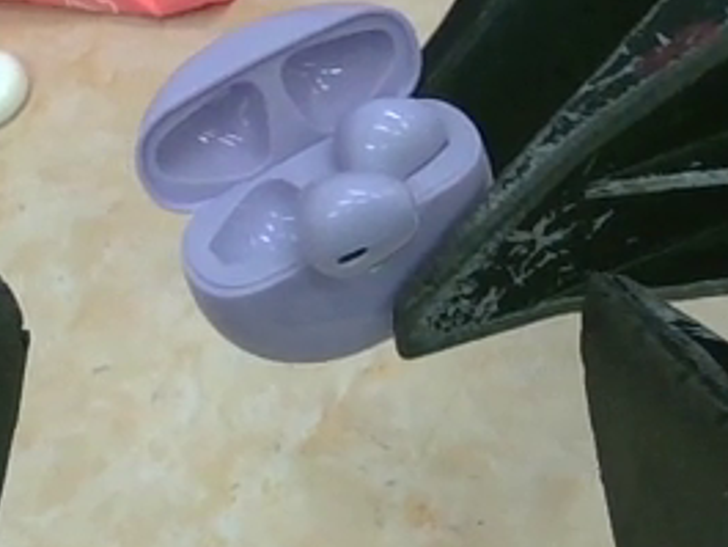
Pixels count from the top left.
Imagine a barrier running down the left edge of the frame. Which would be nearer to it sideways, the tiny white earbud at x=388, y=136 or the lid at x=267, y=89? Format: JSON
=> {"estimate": "the lid"}
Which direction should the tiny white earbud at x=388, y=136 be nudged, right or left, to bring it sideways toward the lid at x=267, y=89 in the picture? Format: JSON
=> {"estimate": "left"}
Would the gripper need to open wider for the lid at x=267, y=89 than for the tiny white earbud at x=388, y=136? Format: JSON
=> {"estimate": "yes"}
